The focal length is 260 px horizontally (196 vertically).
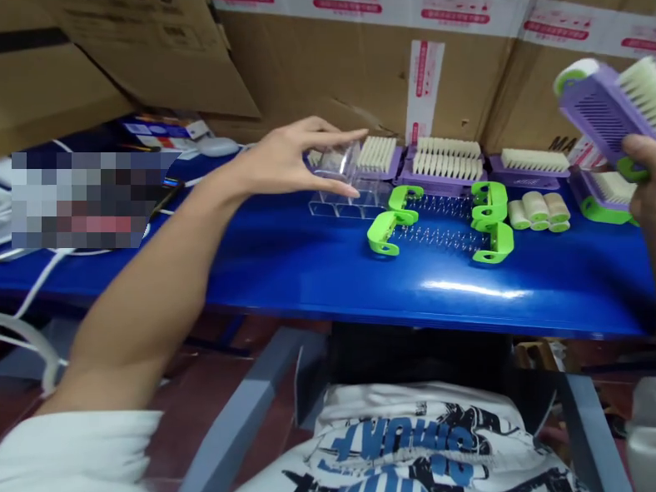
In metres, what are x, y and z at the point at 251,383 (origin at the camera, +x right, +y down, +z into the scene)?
(-0.106, 0.272, 0.436)

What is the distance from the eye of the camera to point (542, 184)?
0.372 meters

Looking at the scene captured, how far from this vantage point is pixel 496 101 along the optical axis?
1.145ft

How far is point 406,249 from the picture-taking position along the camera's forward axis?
329 mm

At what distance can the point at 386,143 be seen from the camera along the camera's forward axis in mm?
442

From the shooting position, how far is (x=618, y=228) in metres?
0.289

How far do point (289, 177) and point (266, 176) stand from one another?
0.066ft

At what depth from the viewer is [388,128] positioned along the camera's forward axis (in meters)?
0.460

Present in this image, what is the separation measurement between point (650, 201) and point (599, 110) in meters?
0.126

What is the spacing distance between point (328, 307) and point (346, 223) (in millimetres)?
160

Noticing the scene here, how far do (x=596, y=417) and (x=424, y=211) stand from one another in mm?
487

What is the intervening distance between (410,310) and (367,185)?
0.253 meters

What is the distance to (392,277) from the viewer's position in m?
0.311

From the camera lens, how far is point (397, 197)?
1.216 ft

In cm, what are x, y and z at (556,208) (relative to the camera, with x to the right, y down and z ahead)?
(30.9, -7.1, 28.3)

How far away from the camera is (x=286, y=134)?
273mm

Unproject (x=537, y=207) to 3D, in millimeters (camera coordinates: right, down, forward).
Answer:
(287, -75, 297)

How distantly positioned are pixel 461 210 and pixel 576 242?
0.182 meters
